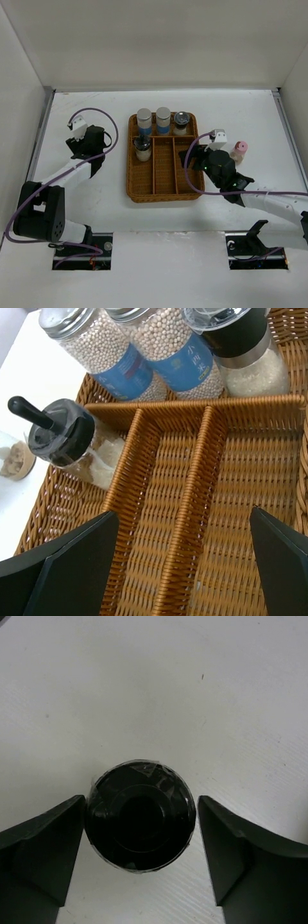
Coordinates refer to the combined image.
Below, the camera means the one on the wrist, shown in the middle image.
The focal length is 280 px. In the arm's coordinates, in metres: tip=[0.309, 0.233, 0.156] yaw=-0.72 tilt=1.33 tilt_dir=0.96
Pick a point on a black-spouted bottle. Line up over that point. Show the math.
Black-spouted bottle: pixel (71, 442)
Going straight down, the gripper lands at: (246, 554)
Error right in the image ≈ -0.122 m
Error up in the image ≈ 0.092 m
Image right, in the arm's axes = (cos(yaw), sin(yaw)) = (cos(-0.72), sin(-0.72)) = (0.752, -0.659)
Image up, in the arm's axes = (-sin(yaw), cos(yaw)) = (0.659, 0.752)
Move = error right × image right + error up × image up = -0.122 × (0.752, -0.659) + 0.092 × (0.659, 0.752) = (-0.031, 0.150) m
New position = tip + move = (0.309, 0.233) + (-0.031, 0.150) = (0.278, 0.383) m
Distance to move = √((-0.031)² + 0.150²) = 0.153 m
Lined up to begin with (within 0.02 m)? 0.153 ≥ 0.02, so no
